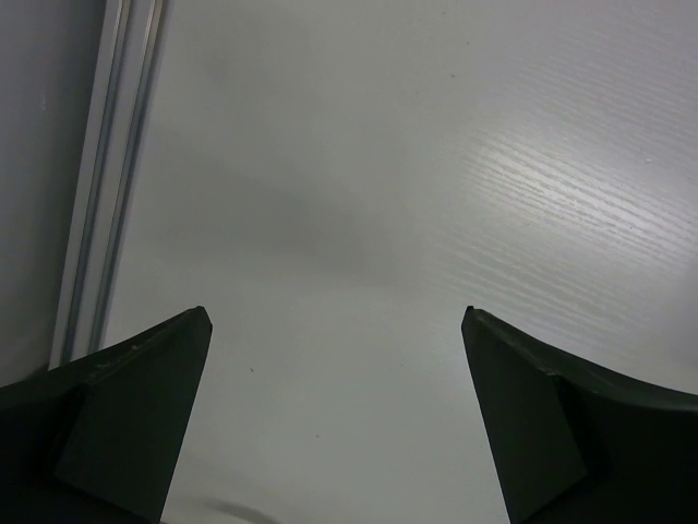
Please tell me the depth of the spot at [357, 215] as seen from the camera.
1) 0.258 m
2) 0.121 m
1
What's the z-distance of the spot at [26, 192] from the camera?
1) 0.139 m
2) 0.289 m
2
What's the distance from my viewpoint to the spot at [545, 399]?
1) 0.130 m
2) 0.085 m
2
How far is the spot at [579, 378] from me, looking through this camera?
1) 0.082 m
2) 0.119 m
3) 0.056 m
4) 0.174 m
1
